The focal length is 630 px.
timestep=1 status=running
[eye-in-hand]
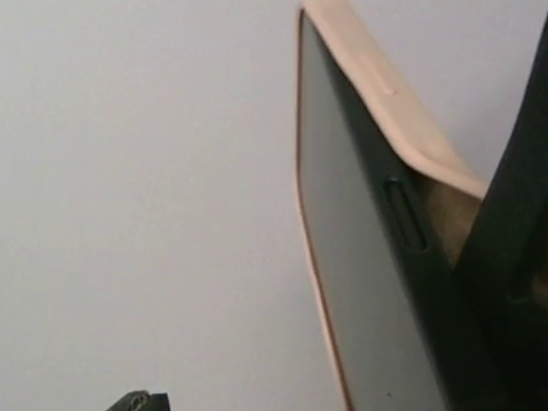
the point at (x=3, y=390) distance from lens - 36.1 cm
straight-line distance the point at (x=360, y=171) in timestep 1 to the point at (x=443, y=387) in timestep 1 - 4.3 cm
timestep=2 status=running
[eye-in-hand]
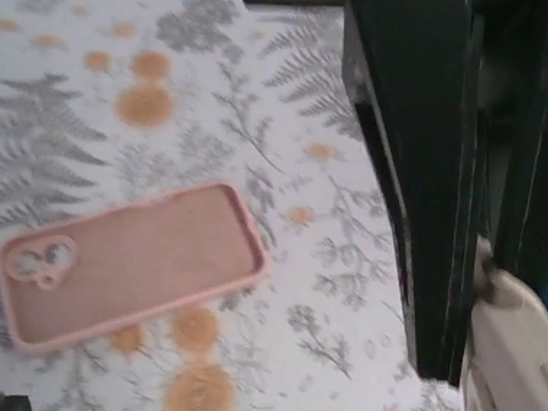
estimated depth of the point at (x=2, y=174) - 41.7 cm
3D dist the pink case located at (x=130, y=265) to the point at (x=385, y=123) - 30.8 cm
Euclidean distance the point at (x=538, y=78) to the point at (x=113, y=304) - 31.6 cm
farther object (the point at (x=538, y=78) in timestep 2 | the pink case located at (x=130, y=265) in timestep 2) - The pink case located at (x=130, y=265) in timestep 2
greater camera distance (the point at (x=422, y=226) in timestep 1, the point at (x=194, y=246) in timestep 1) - The point at (x=194, y=246) in timestep 1
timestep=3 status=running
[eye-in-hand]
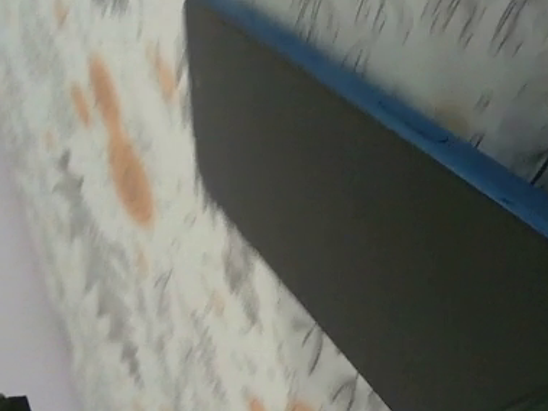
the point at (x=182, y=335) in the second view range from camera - 37.2 cm
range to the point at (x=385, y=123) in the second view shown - 10.6 cm
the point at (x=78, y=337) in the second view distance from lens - 36.0 cm
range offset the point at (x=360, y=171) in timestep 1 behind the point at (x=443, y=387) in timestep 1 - 3.1 cm
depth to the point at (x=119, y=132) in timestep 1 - 35.2 cm
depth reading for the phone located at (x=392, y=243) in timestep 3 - 13.9 cm
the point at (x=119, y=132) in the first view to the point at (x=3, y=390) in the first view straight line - 15.9 cm
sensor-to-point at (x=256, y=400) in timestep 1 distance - 41.0 cm
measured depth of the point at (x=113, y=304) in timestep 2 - 37.6 cm
